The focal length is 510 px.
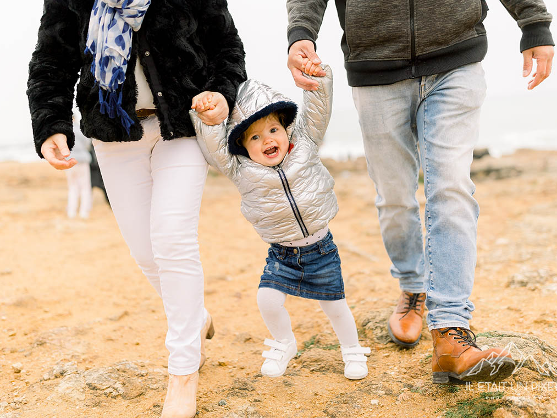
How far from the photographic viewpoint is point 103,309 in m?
3.66

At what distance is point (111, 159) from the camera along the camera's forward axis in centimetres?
223

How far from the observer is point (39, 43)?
7.09 ft

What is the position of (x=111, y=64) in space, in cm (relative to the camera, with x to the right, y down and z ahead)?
(-65, -57, 200)

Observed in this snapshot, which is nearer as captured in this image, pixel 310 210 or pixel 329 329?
pixel 310 210

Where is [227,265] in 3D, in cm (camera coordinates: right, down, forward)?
(-46, 52, 469)

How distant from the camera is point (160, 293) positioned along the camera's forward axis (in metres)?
2.61

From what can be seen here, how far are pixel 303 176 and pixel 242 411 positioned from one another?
1039 mm

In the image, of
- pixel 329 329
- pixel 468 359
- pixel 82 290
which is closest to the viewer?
pixel 468 359

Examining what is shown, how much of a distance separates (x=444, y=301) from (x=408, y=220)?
0.65 metres

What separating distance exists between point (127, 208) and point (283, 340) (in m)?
0.99

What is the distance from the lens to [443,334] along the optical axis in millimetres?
2103

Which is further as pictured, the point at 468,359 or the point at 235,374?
the point at 235,374

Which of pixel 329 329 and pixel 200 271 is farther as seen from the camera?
pixel 329 329

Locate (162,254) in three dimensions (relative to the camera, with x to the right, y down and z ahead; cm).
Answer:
(-47, 19, 209)

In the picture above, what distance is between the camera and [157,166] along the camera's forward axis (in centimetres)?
217

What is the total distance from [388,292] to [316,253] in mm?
1528

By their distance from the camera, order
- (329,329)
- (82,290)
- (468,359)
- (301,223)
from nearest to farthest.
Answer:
(468,359)
(301,223)
(329,329)
(82,290)

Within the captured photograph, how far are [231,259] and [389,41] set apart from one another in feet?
9.68

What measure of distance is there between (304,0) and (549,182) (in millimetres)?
5961

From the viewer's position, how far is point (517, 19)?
93.7 inches

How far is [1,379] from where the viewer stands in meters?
2.59

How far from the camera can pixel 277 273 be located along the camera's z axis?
238 centimetres
